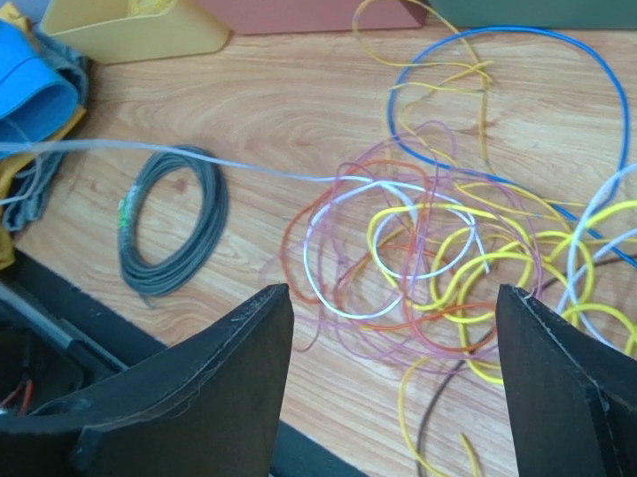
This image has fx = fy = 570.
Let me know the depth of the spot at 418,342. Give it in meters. 0.309 m or so.
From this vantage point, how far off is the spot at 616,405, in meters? I'd estimate 0.065 m.
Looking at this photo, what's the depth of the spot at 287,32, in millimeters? That's 454 mm.
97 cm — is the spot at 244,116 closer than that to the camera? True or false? true
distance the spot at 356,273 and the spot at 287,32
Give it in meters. Around 0.217 m, point to point.
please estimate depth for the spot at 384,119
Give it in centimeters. Around 37.0 cm.
